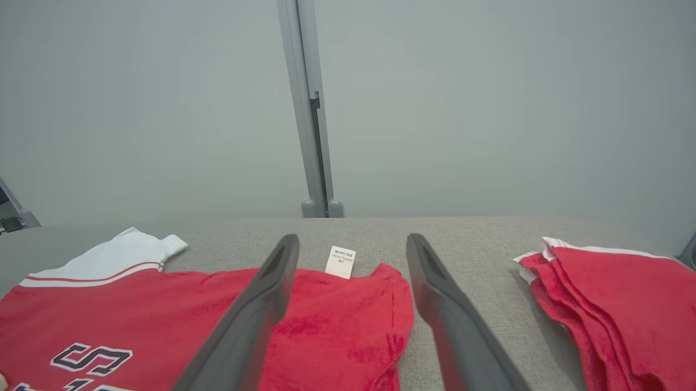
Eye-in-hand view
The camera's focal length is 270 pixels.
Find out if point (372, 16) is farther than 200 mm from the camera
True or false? true
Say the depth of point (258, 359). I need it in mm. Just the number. 68
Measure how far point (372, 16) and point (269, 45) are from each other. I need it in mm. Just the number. 211
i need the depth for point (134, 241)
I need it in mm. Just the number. 358
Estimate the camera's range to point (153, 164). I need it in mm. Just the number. 699
